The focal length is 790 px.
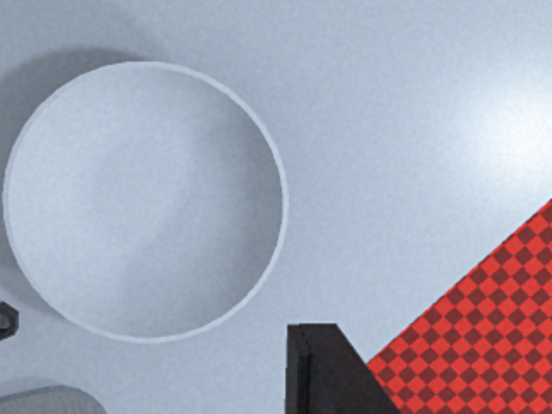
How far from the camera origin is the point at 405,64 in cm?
45.0

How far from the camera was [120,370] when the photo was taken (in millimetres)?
468

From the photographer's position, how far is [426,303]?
1.568ft

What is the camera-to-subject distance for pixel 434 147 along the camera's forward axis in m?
0.46

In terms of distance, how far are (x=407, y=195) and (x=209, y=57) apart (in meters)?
0.14

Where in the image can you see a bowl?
(146, 202)

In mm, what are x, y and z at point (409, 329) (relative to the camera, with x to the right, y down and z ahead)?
(79, 73, 481)

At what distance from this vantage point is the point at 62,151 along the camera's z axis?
1.397 ft

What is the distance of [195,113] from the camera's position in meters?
0.43

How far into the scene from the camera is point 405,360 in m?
0.48

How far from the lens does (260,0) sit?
17.16 inches

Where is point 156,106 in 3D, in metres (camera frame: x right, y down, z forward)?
(-0.065, -0.054, 0.429)
